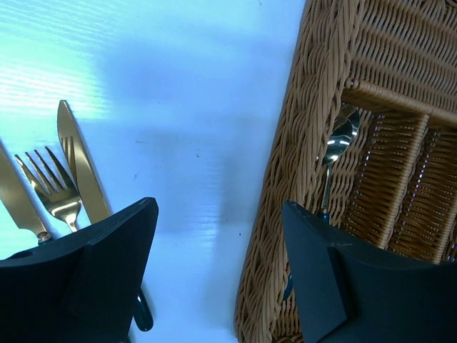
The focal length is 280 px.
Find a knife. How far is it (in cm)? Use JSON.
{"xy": [83, 171], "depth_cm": 19.6}
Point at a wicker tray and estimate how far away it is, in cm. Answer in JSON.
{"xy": [381, 56], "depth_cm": 25.5}
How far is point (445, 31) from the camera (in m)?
0.27
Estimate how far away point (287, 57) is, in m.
0.23
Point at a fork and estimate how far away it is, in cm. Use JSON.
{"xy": [61, 200], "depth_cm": 19.6}
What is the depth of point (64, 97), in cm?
18.2
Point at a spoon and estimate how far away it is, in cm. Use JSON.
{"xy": [346, 125], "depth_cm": 22.9}
